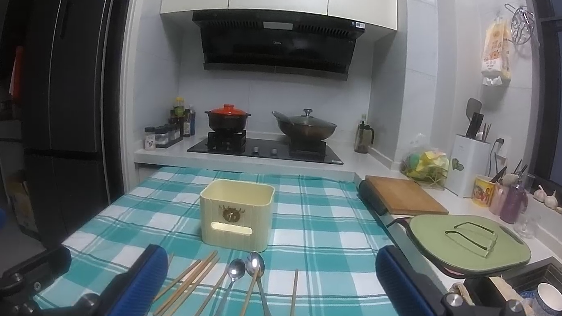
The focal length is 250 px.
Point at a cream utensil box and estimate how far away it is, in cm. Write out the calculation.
Location: (235, 209)
Opposite edges: (200, 211), (271, 219)
Size in pixels = √((271 - 200)² + (219 - 211)²) = 71 px
Real size ≈ 15.9 cm
Distance = focal length × real size / size in pixels = 250 × 15.9 / 71 = 56.0 cm
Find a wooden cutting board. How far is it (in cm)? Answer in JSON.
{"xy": [403, 198], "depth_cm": 73.7}
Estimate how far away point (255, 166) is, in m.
1.076
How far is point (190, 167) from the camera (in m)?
1.085
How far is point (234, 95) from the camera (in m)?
1.552
